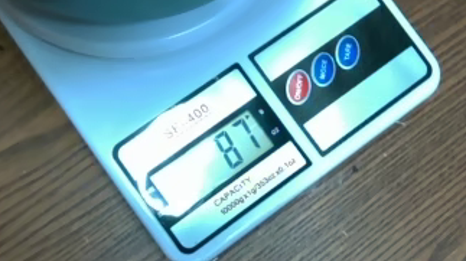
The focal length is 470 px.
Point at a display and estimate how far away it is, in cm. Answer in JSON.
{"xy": [221, 155], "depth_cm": 20.2}
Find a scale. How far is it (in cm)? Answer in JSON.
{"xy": [221, 98], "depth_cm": 20.5}
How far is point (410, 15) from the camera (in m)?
0.24
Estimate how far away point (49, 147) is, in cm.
21.9
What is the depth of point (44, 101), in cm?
22.4
